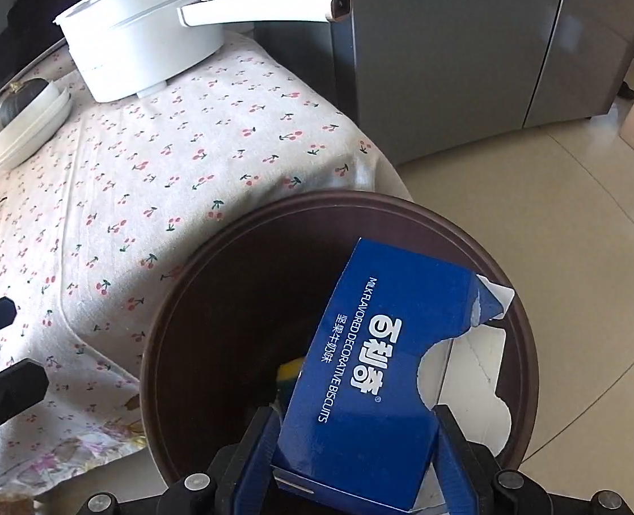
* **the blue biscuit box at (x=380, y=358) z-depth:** 10.4 centimetres
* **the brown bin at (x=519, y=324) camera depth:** 18.5 centimetres
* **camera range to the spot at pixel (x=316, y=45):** 49.3 centimetres
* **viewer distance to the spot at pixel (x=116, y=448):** 31.7 centimetres
